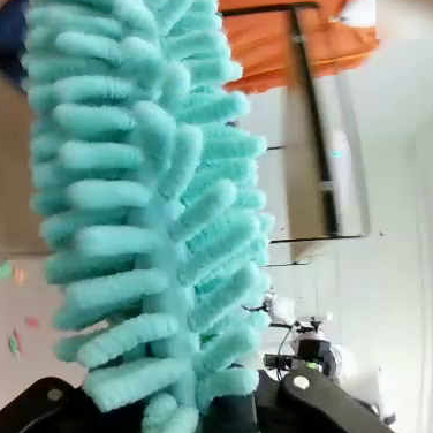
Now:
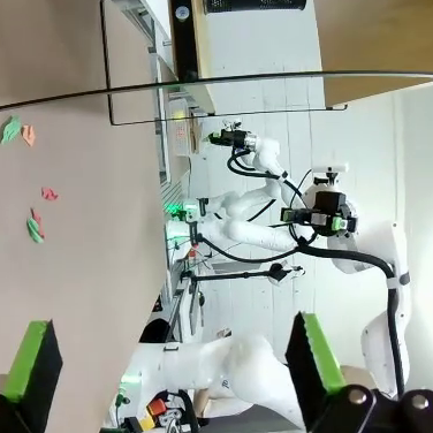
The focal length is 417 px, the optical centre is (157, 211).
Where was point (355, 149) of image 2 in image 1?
[382, 296]
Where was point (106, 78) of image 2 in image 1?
hidden
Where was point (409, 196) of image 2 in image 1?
out of view
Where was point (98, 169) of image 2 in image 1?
hidden
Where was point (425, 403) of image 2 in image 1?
on the gripper
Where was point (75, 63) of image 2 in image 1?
hidden
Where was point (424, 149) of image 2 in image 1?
out of view
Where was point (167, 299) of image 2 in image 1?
out of view
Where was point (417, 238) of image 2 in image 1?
out of view
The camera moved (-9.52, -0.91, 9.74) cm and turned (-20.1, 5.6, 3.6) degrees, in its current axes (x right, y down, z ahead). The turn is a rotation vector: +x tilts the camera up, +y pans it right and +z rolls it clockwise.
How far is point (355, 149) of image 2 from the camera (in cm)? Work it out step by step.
Same point in image 1: (382, 296)
Lens distortion: too large to triangulate
Depth by eye ≈ 349.7 cm
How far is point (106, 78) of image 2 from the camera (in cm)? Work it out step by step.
Same point in image 1: hidden, so can't triangulate
Depth by eye ≈ 60.1 cm
